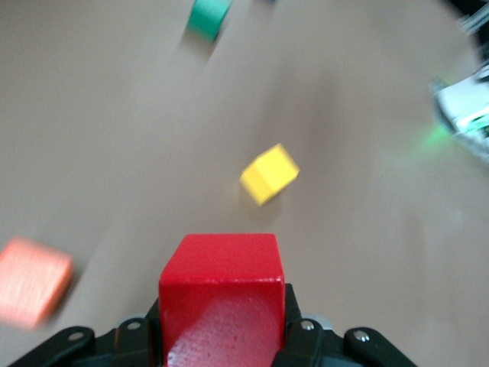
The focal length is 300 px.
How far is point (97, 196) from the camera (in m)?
0.33
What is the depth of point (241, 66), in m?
0.53
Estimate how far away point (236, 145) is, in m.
0.45
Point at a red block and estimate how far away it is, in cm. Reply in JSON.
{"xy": [221, 283], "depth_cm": 10.6}
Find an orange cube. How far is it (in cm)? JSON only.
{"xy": [31, 280], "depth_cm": 23.8}
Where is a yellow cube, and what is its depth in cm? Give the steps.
Location: (269, 173)
Edges: (247, 191), (290, 156)
Span in pixels = sqrt((290 - 247)^2 + (191 - 156)^2) = 55 px
Physical span ≈ 7.9 cm
Depth = focal length * physical span / span in pixels = 300 * 7.9 / 55 = 43.1 cm
